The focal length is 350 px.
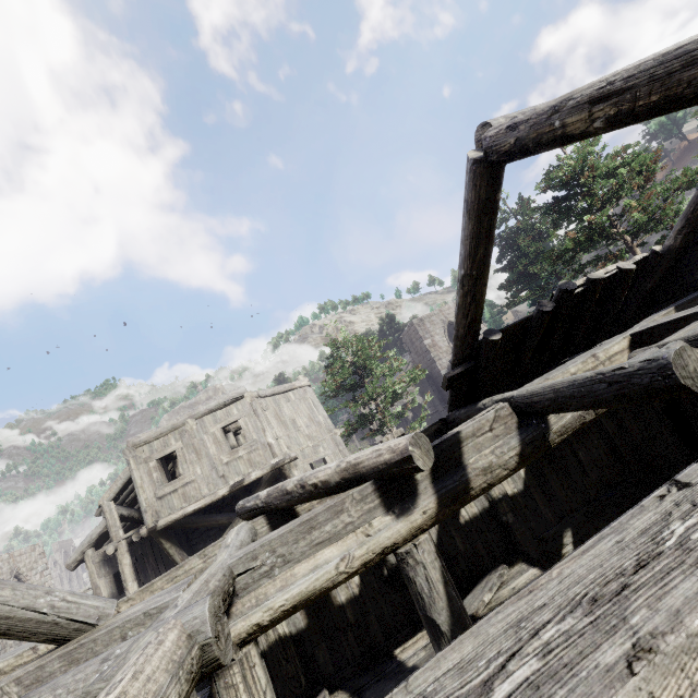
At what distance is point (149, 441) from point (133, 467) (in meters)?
0.96

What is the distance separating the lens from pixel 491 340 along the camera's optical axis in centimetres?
563

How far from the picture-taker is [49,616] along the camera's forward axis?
3619 mm

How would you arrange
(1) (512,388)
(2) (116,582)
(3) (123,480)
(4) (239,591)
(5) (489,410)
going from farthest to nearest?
(2) (116,582) > (3) (123,480) > (1) (512,388) > (5) (489,410) > (4) (239,591)

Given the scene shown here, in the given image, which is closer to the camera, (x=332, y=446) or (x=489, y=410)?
(x=489, y=410)

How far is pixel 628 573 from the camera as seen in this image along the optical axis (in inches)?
33.2

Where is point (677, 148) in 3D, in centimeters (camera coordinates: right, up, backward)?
(6960, 4236, -7388)

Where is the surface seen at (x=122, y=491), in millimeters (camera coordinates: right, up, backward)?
(-9656, -6073, -14891)

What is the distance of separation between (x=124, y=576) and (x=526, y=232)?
2618 centimetres

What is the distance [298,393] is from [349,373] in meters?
3.23

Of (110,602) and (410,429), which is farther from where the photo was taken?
(410,429)

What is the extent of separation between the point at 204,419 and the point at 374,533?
405 inches

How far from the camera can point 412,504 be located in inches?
173

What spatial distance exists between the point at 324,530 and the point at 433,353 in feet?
88.5

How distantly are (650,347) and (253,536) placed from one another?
6.09 m

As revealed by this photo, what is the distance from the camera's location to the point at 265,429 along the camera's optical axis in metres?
12.8

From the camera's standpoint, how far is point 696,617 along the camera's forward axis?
66 cm

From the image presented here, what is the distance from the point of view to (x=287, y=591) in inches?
153

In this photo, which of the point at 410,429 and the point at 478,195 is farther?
the point at 410,429

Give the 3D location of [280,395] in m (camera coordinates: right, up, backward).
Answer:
(-3.06, -2.08, -15.66)

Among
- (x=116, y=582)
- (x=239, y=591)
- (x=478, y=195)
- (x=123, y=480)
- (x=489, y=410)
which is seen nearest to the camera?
(x=239, y=591)

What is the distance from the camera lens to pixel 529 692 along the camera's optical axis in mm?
682

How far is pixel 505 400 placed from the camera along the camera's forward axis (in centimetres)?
539
